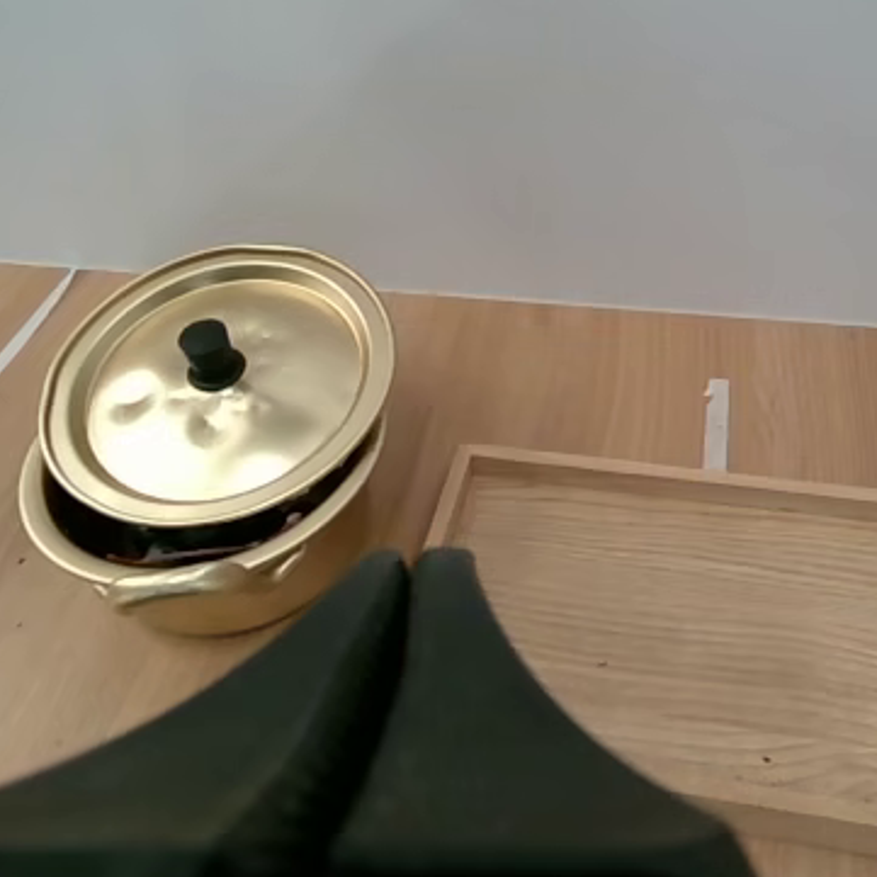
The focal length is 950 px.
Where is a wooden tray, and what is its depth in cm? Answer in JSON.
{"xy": [802, 654], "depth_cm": 40.3}
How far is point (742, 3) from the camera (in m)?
0.46
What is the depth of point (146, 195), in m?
0.62
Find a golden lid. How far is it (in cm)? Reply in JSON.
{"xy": [227, 377], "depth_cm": 44.4}
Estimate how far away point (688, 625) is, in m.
0.42
